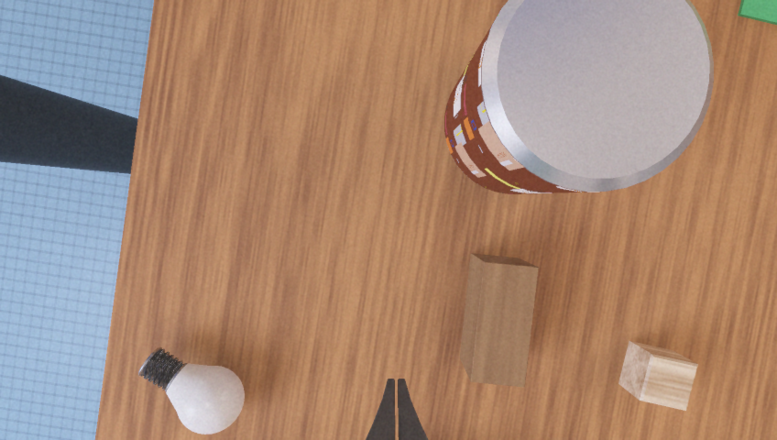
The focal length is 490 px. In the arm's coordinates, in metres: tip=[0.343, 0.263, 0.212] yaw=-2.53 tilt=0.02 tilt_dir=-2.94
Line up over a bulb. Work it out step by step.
Bulb: pixel (196, 390)
Where the gripper would land: (392, 305)
Gap right in the picture ≈ -0.095 m
Gap up in the picture ≈ -0.035 m
Picture right, in the arm's axes = (cos(yaw), sin(yaw)) = (cos(-2.53), sin(-2.53)) = (-0.819, -0.574)
Picture up, in the arm's axes = (-sin(yaw), cos(yaw)) = (0.574, -0.819)
Move = gap right × picture right + gap up × picture up = -0.095 × (-0.819, -0.574) + (-0.035) × (0.574, -0.819) = (0.058, 0.083) m
Goal = tip + move = (0.343, 0.263) + (0.058, 0.083) = (0.401, 0.346) m
Distance to move = √(0.058² + 0.083²) = 0.101 m
Lined up to begin with (within 0.02 m)? 0.101 ≥ 0.02, so no
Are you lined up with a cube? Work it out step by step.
Cube: pixel (658, 375)
Where the gripper would land: (392, 305)
Gap right in the picture ≈ 0.132 m
Gap up in the picture ≈ -0.031 m
Picture right, in the arm's axes = (cos(yaw), sin(yaw)) = (cos(-2.53), sin(-2.53)) = (-0.819, -0.574)
Picture up, in the arm's axes = (-sin(yaw), cos(yaw)) = (0.574, -0.819)
Move = gap right × picture right + gap up × picture up = 0.132 × (-0.819, -0.574) + (-0.031) × (0.574, -0.819) = (-0.126, -0.050) m
Goal = tip + move = (0.343, 0.263) + (-0.126, -0.050) = (0.217, 0.213) m
Distance to move = √((-0.126)² + (-0.050)²) = 0.136 m
Lined up (within 0.02 m)? 0.136 ≥ 0.02, so no
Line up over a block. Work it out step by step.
Block: pixel (498, 319)
Where the gripper would land: (392, 305)
Gap right in the picture ≈ 0.049 m
Gap up in the picture ≈ 0.001 m
Picture right, in the arm's axes = (cos(yaw), sin(yaw)) = (cos(-2.53), sin(-2.53)) = (-0.819, -0.574)
Picture up, in the arm's axes = (-sin(yaw), cos(yaw)) = (0.574, -0.819)
Move = gap right × picture right + gap up × picture up = 0.049 × (-0.819, -0.574) + 0.001 × (0.574, -0.819) = (-0.040, -0.029) m
Goal = tip + move = (0.343, 0.263) + (-0.040, -0.029) = (0.303, 0.234) m
Distance to move = √((-0.040)² + (-0.029)²) = 0.049 m
Lined up to begin with (within 0.02 m)? 0.049 ≥ 0.02, so no
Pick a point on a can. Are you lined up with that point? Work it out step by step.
Can: pixel (580, 94)
Where the gripper would land: (392, 305)
Gap right in the picture ≈ 0.058 m
Gap up in the picture ≈ 0.089 m
Picture right, in the arm's axes = (cos(yaw), sin(yaw)) = (cos(-2.53), sin(-2.53)) = (-0.819, -0.574)
Picture up, in the arm's axes = (-sin(yaw), cos(yaw)) = (0.574, -0.819)
Move = gap right × picture right + gap up × picture up = 0.058 × (-0.819, -0.574) + 0.089 × (0.574, -0.819) = (0.004, -0.106) m
Goal = tip + move = (0.343, 0.263) + (0.004, -0.106) = (0.347, 0.157) m
Distance to move = √(0.004² + (-0.106)²) = 0.106 m
Lined up (within 0.02 m)? 0.106 ≥ 0.02, so no
